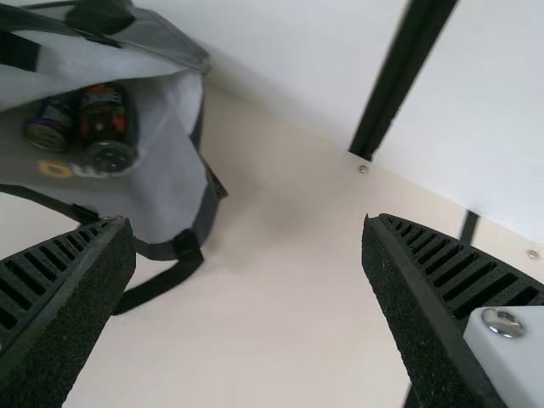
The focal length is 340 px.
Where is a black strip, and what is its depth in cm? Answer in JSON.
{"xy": [426, 17], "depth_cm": 32.5}
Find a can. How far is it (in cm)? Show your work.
Pixel: (106, 132)
Edge pixels: (80, 132), (130, 124)
Apparent size = √((130 − 80)² + (132 − 124)²) = 51 px
Actual size ≈ 6.4 cm
Depth = focal length × actual size ÷ apparent size = 340 × 6.4 ÷ 51 = 42.7 cm
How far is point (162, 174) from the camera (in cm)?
42.5
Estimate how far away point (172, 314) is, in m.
0.387
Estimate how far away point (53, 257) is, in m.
0.087
